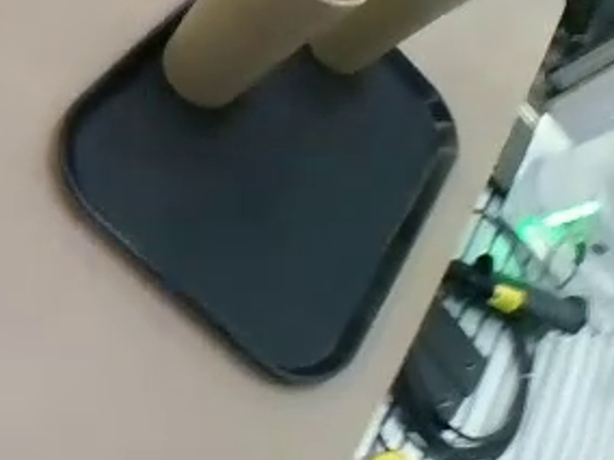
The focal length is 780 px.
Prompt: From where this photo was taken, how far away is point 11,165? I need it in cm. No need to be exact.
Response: Around 47 cm

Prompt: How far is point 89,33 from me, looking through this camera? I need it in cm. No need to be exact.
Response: Around 54 cm

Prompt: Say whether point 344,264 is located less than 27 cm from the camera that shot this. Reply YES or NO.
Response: NO

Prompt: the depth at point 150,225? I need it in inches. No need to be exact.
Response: Around 20 in

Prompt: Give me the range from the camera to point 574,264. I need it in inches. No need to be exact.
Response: Around 38 in

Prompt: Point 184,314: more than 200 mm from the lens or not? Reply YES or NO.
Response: YES

